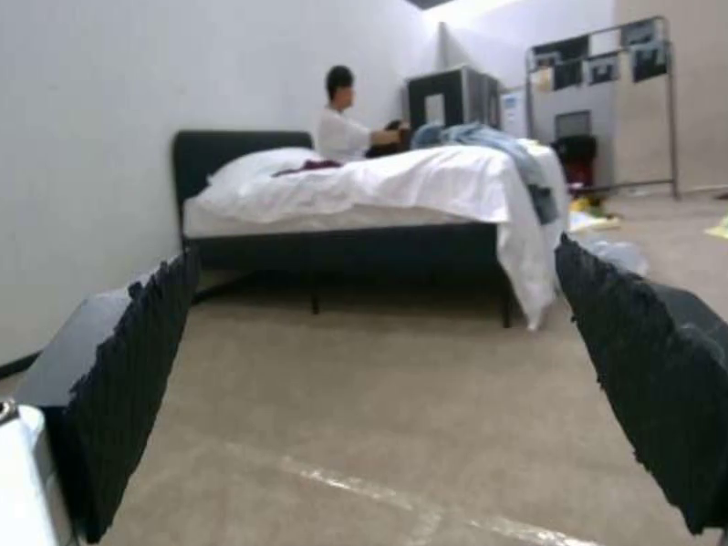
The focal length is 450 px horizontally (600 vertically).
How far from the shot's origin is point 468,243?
1.87 m

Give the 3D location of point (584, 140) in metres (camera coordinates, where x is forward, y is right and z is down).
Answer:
(5.505, 2.683, -1.216)

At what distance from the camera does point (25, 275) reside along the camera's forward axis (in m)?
2.02

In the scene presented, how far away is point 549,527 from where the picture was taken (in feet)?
2.80

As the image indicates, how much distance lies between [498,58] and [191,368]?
19.823ft

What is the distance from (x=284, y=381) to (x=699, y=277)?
76.19 inches

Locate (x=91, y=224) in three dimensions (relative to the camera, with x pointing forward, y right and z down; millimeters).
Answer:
(2296, -1449, -194)

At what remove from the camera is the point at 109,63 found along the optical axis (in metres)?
2.39

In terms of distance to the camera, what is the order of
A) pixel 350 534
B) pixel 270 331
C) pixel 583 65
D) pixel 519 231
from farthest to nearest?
pixel 583 65 → pixel 270 331 → pixel 519 231 → pixel 350 534

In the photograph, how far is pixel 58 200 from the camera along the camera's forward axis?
2158 millimetres

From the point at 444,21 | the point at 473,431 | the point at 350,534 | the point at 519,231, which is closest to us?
the point at 350,534

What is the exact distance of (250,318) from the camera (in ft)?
7.87

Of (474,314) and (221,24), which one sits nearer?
(474,314)

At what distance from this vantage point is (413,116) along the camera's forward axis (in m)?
5.84

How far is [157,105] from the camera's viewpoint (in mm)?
2652

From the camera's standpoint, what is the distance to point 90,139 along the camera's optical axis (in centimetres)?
229.9

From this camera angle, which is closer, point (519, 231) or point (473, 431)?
point (473, 431)

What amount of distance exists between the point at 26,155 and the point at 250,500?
1874 millimetres

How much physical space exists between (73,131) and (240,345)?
1.25m

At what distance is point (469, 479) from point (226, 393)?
0.91 m

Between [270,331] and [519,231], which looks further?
[270,331]

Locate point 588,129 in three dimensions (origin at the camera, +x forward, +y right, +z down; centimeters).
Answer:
(552.8, 275.1, -132.2)

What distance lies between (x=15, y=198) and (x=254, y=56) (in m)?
1.89
